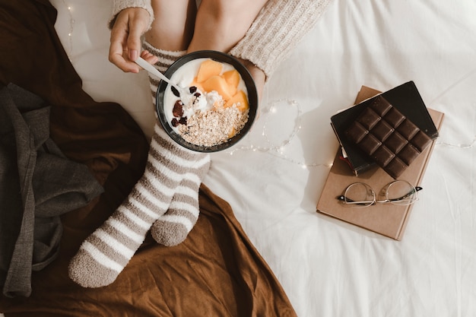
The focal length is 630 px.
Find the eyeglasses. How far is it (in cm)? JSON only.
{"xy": [383, 197], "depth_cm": 101.5}
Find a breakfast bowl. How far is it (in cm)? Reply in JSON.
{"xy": [207, 101], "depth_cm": 87.7}
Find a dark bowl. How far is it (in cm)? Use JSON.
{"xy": [250, 99], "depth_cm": 90.7}
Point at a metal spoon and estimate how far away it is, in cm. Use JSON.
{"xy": [162, 77], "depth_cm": 86.1}
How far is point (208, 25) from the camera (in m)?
0.98
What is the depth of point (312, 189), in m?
1.05
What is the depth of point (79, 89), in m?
1.08
